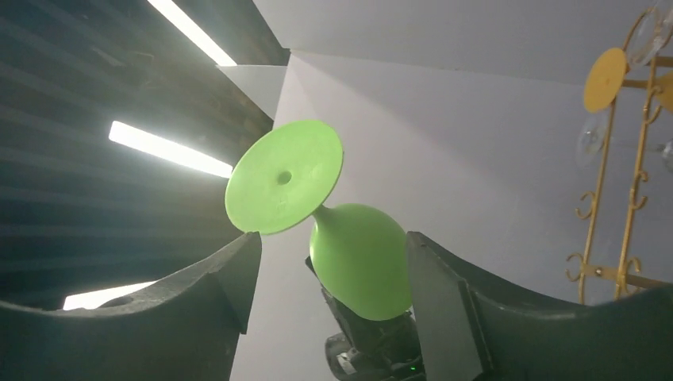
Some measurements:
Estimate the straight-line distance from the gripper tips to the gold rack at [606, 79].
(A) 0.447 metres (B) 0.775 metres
A
